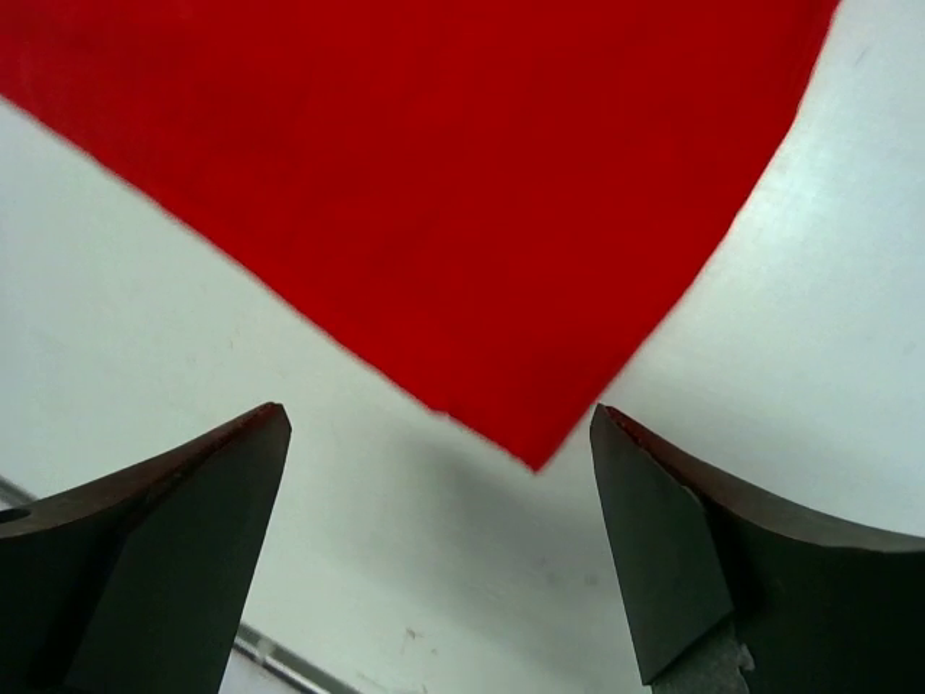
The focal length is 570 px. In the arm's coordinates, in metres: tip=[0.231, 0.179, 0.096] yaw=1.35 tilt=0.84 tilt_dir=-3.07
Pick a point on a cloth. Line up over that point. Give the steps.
Cloth: at (483, 187)
Going straight down, the gripper lands at: (509, 379)
Gap right in the image: about -0.011 m
Gap up in the image: about 0.075 m
Image right, in the arm's axes = (cos(yaw), sin(yaw)) = (cos(1.35), sin(1.35)) = (0.219, 0.976)
Image up, in the arm's axes = (-sin(yaw), cos(yaw)) = (-0.976, 0.219)
Move = gap right * image right + gap up * image up = -0.011 * (0.219, 0.976) + 0.075 * (-0.976, 0.219) = (-0.076, 0.006) m
Goal = tip + move = (0.231, 0.179) + (-0.076, 0.006) = (0.155, 0.185) m
Distance to move = sqrt((-0.076)^2 + 0.006^2) = 0.076 m
Lined up before the move (within 0.02 m)? 0.076 >= 0.02, so no
